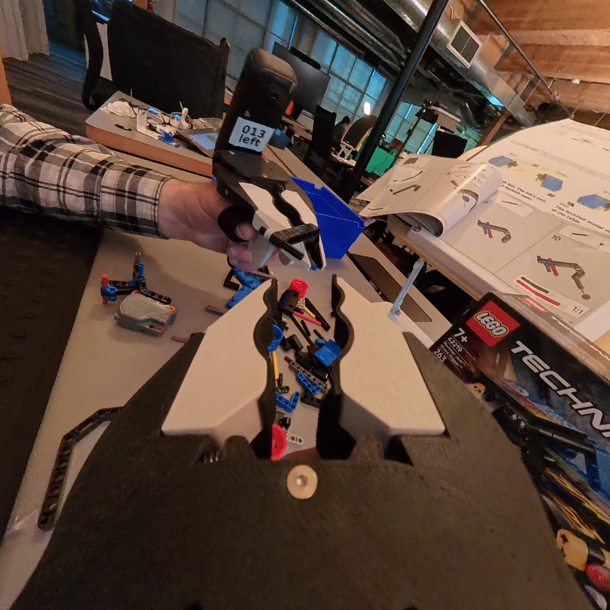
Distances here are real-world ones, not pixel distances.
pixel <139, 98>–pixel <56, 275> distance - 1.028m
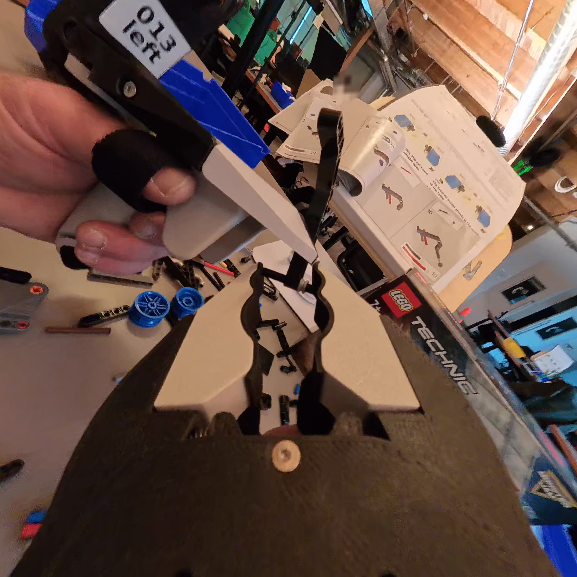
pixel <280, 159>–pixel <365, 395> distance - 2.836m
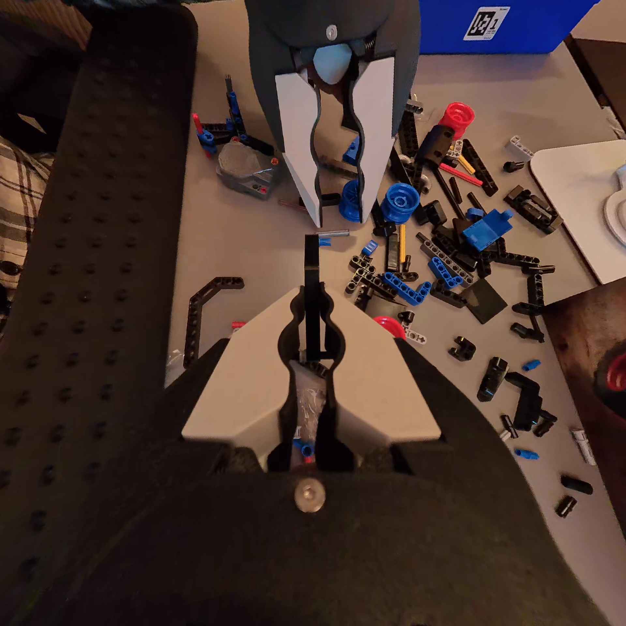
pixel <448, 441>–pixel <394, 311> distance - 0.162m
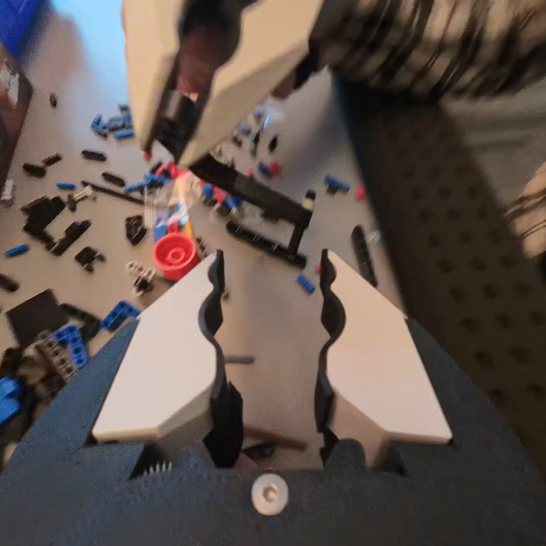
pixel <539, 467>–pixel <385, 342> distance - 0.155m
